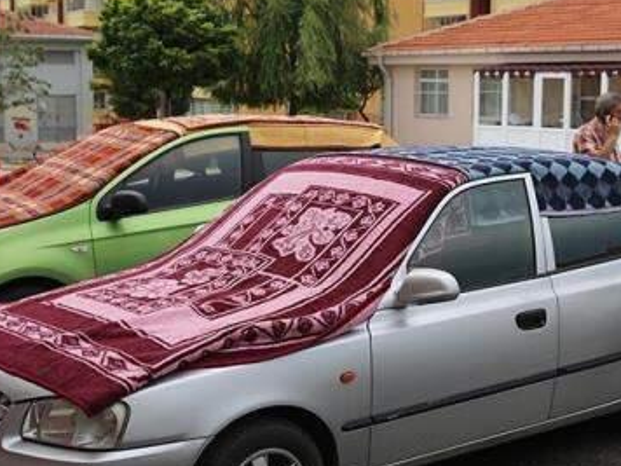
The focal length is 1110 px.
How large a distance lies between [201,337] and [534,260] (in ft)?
5.79

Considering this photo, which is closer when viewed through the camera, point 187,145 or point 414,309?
point 414,309

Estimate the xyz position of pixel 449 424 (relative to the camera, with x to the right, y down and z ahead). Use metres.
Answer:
(0.60, 0.83, 4.77)

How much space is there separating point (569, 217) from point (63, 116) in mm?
37795

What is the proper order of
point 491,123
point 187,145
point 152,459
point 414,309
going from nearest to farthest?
point 152,459 → point 414,309 → point 187,145 → point 491,123

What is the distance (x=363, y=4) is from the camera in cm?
3306

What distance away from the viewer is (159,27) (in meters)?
30.7

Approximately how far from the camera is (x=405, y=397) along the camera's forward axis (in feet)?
15.1

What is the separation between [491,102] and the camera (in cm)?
3000

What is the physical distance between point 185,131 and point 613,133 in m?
3.44

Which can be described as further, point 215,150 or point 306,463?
point 215,150

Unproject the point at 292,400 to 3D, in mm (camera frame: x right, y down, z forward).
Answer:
(-70, 640, 4227)

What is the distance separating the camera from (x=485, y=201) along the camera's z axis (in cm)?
508

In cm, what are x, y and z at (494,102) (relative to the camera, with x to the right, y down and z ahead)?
(499, -355, 2989)

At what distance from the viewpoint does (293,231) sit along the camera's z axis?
5.13 m

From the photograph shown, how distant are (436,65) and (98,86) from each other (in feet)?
40.3

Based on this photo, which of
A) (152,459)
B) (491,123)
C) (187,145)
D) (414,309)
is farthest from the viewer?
(491,123)

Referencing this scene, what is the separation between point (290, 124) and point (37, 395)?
173 inches

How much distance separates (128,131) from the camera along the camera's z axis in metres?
8.03

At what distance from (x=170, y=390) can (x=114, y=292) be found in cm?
106

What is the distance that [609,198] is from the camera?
18.4 ft

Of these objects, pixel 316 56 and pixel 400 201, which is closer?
pixel 400 201

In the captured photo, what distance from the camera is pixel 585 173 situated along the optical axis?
5569 mm
